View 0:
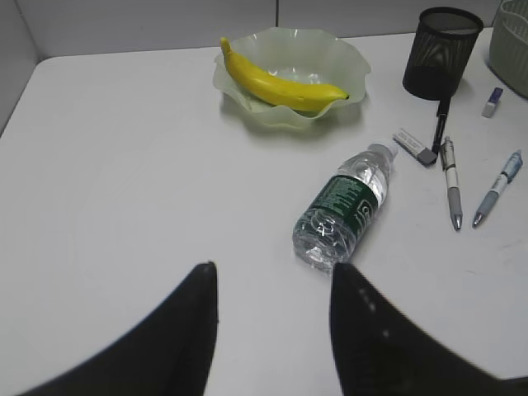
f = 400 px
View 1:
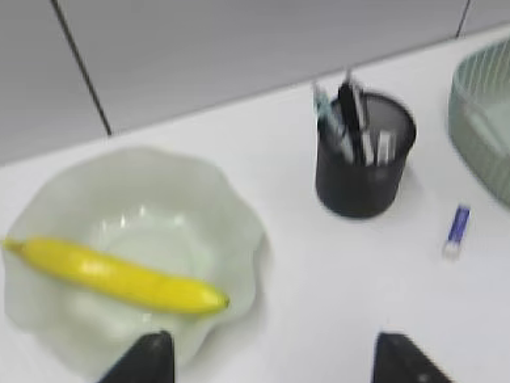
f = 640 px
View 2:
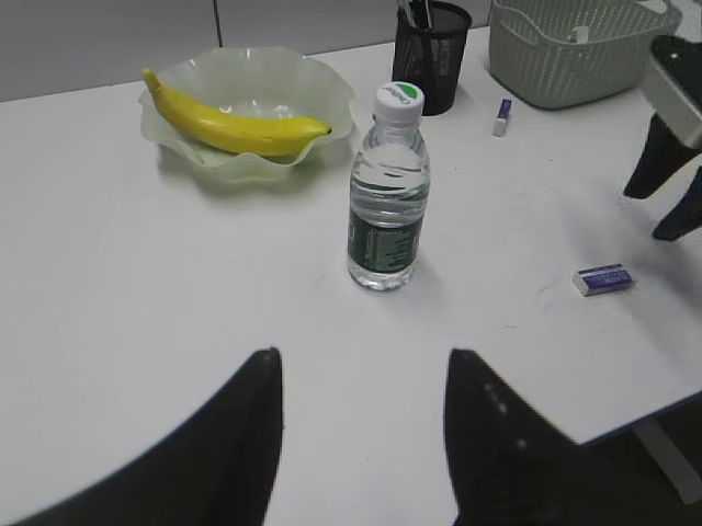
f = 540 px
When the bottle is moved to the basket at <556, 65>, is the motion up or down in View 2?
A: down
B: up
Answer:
B: up
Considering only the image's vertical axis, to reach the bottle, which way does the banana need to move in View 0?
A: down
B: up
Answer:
A: down
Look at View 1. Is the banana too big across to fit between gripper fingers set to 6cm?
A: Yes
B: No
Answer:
B: No
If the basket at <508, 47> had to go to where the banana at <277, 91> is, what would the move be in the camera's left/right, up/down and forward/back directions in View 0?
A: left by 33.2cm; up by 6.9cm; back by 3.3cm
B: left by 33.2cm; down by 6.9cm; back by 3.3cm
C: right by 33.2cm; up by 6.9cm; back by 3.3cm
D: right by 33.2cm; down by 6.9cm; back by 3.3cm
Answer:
B: left by 33.2cm; down by 6.9cm; back by 3.3cm
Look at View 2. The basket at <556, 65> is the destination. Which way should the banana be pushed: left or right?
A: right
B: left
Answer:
A: right
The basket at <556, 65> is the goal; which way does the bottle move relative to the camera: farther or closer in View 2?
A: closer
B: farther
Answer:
B: farther
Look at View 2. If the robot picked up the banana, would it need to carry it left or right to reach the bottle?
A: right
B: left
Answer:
A: right
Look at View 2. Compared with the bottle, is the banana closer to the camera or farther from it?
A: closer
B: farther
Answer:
B: farther
